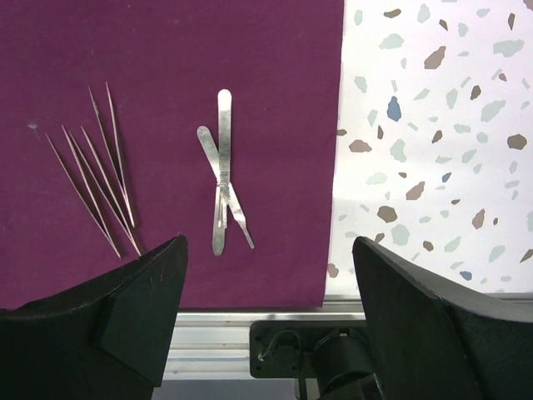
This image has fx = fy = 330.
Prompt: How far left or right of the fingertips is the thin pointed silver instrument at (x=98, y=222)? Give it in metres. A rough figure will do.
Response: 0.17 metres left

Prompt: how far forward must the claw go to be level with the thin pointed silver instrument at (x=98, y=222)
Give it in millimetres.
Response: 105 millimetres

